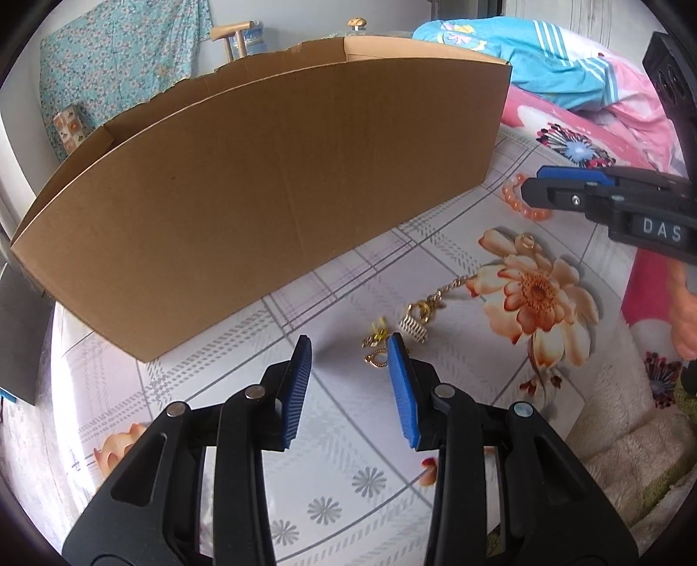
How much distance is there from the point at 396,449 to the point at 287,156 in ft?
0.441

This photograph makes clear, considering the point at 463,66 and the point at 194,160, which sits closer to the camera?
the point at 194,160

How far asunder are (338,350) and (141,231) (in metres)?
0.107

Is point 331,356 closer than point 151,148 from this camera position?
No

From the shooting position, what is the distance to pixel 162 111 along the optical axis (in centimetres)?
18.4

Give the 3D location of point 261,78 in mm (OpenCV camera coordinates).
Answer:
(-99, -221, 224)

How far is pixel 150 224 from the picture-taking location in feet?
0.260

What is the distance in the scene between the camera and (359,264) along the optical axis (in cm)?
16.5

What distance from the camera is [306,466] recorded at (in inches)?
3.89

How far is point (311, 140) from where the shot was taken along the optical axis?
0.097 meters

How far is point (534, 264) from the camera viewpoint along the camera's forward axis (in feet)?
0.515

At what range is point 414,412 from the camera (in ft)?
0.234

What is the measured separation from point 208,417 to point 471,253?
17.1cm

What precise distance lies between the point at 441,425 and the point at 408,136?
0.130 m

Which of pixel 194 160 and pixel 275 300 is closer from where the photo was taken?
pixel 194 160

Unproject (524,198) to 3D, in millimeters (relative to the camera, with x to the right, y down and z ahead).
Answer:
(108, -49, 136)

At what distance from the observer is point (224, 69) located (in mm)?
194
